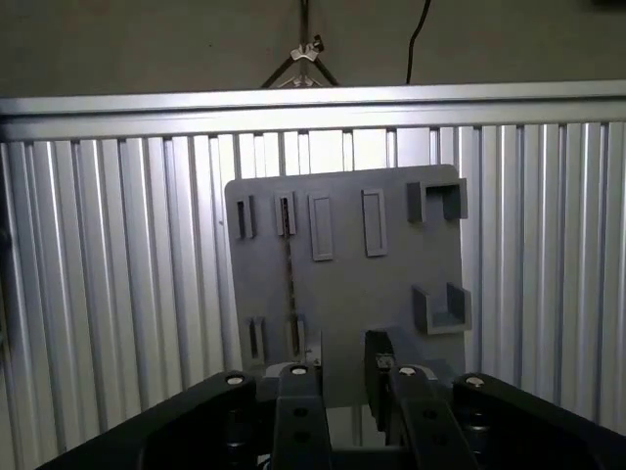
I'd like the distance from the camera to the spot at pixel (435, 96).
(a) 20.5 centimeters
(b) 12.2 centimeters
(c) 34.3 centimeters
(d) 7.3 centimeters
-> c
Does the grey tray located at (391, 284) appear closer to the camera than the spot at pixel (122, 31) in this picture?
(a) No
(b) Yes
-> b
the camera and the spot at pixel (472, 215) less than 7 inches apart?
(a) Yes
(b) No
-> b
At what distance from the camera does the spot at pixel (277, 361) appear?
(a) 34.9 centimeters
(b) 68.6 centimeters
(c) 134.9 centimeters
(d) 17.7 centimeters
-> a
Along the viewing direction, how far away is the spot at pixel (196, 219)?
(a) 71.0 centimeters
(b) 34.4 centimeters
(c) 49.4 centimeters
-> b
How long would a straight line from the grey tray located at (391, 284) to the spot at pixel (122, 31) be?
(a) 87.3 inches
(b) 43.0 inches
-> b
